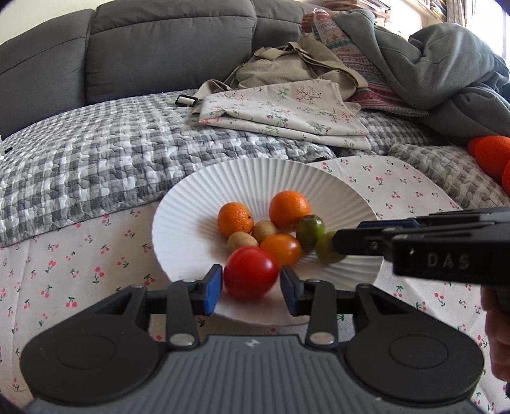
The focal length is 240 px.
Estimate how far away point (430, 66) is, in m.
0.365
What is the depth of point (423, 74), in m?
0.383
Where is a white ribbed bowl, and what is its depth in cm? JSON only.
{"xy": [319, 178], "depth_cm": 27.7}
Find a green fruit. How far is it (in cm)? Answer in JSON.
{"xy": [310, 226], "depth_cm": 20.8}
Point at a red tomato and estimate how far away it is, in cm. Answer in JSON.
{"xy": [250, 274], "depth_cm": 13.7}
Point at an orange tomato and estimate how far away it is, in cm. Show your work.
Location: (281, 248)
Edges: (271, 235), (296, 262)
Apparent span = √((296 − 271)² + (262 − 235)²) = 37 px
True span ≈ 3.3 cm
Depth = focal length × true span ÷ apparent span = 240 × 3.3 ÷ 37 = 21.4 cm
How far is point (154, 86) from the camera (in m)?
0.605
